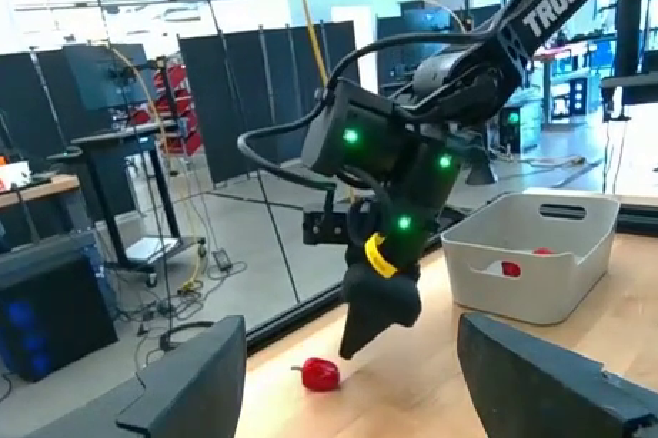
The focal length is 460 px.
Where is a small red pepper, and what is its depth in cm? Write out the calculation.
Location: (320, 373)
Edges: (301, 374), (338, 374)
Size in the image = 338 - 301 = 37 px
Actual size ~ 3.6 cm
Distance = focal length * actual size / size in the image = 460 * 3.6 / 37 = 44.8 cm
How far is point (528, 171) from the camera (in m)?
4.125
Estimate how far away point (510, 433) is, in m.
0.084
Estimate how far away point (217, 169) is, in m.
4.952
